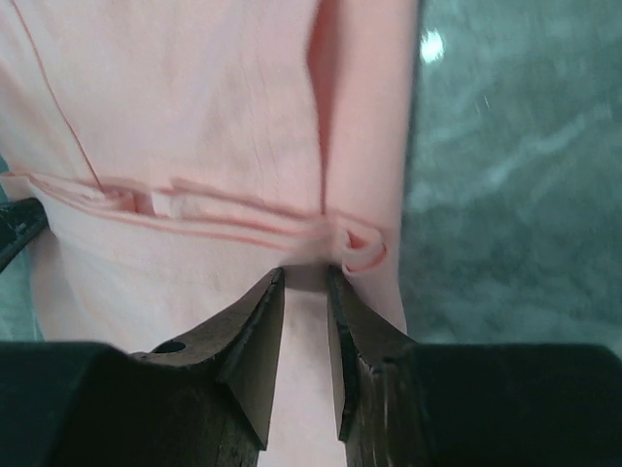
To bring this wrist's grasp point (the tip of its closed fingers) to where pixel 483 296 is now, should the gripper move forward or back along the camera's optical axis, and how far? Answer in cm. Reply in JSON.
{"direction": "back", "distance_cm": 1.8}

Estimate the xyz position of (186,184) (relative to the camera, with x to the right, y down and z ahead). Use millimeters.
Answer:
(-57, -20, 165)

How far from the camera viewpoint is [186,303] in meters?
0.193

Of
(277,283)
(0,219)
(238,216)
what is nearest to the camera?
(277,283)

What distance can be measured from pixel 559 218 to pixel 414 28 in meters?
0.070

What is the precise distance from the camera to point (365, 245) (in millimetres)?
135

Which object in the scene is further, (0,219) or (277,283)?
(0,219)

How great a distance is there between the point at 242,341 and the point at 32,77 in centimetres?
18.2

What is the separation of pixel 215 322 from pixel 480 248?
3.41 inches

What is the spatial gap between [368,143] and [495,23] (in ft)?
0.156

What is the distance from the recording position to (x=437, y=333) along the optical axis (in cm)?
14.3

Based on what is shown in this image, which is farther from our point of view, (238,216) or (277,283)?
(238,216)

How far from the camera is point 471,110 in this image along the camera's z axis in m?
0.112

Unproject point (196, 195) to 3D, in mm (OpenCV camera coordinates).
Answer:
(-52, -15, 162)

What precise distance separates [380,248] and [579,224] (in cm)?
6.0

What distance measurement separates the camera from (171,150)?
0.526 ft

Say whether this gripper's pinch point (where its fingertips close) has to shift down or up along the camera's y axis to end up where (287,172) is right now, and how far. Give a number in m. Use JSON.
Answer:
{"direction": "up", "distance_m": 0.040}

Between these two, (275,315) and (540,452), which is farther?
(275,315)

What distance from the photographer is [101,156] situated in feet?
0.596

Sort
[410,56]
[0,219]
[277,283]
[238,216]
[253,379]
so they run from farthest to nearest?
[0,219] → [238,216] → [277,283] → [410,56] → [253,379]

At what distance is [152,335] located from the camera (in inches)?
8.71

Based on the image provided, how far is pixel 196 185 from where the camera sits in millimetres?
162

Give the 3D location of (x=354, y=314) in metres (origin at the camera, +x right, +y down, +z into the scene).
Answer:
(0.009, 0.021, 0.097)

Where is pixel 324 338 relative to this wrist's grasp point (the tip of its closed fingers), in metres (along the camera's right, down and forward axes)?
(0.007, 0.026, 0.009)

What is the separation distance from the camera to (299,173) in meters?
0.138

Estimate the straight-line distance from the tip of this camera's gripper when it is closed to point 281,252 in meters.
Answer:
0.014

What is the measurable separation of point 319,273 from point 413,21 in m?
0.090
